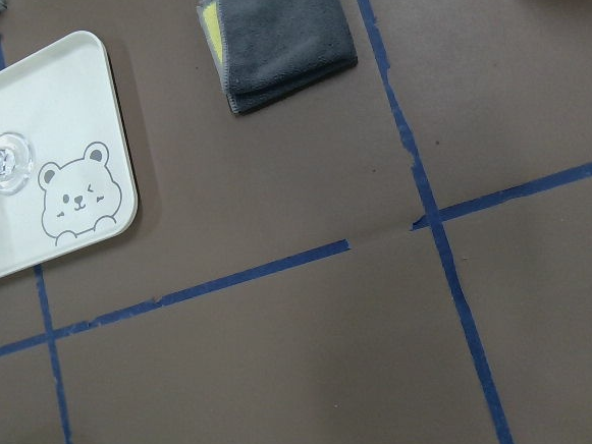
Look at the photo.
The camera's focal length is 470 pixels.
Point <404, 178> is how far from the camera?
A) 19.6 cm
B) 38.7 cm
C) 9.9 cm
B) 38.7 cm
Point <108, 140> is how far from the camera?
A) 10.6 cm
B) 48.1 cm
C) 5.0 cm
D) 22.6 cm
B) 48.1 cm
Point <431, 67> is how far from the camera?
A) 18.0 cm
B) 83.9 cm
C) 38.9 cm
C) 38.9 cm
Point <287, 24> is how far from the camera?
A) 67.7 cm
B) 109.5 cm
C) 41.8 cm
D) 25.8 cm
C) 41.8 cm
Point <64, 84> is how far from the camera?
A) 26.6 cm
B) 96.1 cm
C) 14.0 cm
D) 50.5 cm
D) 50.5 cm
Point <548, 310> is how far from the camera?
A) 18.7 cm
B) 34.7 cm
B) 34.7 cm
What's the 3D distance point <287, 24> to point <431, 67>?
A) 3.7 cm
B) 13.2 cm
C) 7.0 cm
B) 13.2 cm
